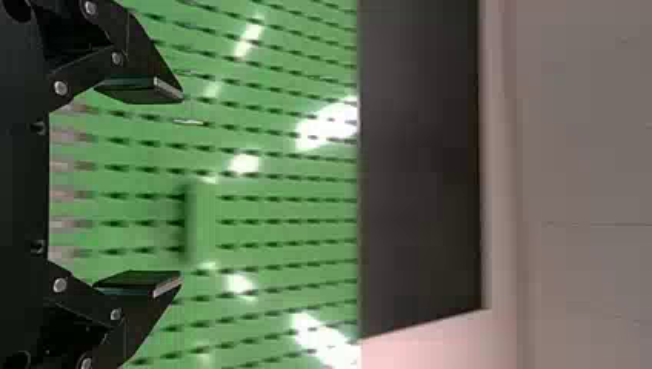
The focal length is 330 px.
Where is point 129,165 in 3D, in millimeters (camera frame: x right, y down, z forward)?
(-360, -41, 601)

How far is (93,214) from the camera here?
1.866 ft

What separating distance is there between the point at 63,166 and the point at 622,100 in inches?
59.42

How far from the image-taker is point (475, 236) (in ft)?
3.80

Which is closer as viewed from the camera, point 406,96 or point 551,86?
point 406,96

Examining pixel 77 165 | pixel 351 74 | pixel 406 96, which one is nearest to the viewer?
pixel 77 165

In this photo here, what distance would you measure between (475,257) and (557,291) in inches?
14.21

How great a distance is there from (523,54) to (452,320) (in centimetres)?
109.1

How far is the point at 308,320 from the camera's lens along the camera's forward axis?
0.75m

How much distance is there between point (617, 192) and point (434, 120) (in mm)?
638

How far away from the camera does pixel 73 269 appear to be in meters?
0.55

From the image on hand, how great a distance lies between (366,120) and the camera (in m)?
0.95

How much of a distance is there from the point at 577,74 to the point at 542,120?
18.8 centimetres

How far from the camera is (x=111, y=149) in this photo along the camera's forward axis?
58.8 cm

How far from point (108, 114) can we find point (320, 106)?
1.439 ft

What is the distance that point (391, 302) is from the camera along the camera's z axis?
96.3 cm

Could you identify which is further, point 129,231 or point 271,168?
point 271,168

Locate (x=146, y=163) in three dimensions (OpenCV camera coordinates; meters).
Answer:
(-0.336, -0.045, 0.615)

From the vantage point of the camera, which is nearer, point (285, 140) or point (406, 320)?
point (285, 140)

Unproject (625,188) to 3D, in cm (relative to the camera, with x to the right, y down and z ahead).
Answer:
(95.1, 0.2, 104.9)

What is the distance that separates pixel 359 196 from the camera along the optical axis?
3.030ft

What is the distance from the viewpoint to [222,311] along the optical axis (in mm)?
663

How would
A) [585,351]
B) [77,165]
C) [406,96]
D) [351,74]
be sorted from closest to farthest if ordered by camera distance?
[77,165] → [351,74] → [406,96] → [585,351]
